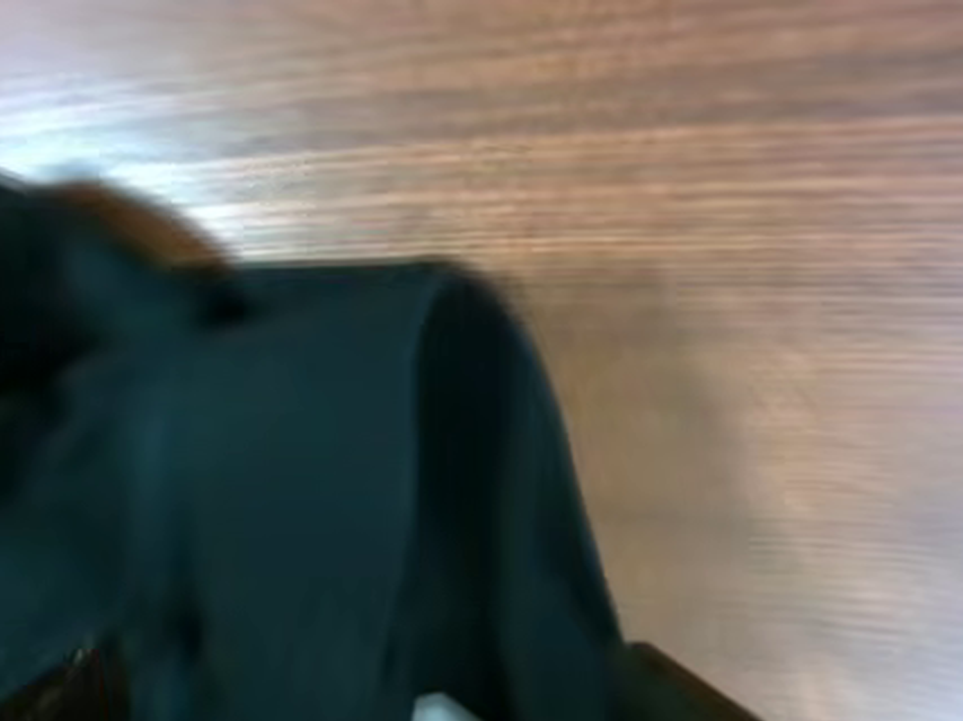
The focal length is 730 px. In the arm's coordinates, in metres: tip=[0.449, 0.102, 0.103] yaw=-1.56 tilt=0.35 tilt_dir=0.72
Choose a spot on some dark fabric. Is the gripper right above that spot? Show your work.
Dark fabric: pixel (43, 413)
Where the gripper would land: (468, 480)
Gap right in the picture ~ -0.119 m
Gap up in the picture ~ 0.012 m
Picture right, in the arm's axes = (cos(yaw), sin(yaw)) = (cos(-1.56), sin(-1.56)) = (0.011, -1.000)
Picture up, in the arm's axes = (-sin(yaw), cos(yaw)) = (1.000, 0.011)
Move = gap right * picture right + gap up * picture up = -0.119 * (0.011, -1.000) + 0.012 * (1.000, 0.011) = (0.011, 0.119) m
Goal = tip + move = (0.449, 0.102) + (0.011, 0.119) = (0.460, 0.221) m
Length of the move = sqrt(0.011**2 + 0.119**2) = 0.120 m
Lined up (within 0.02 m)? 0.120 >= 0.02, so no
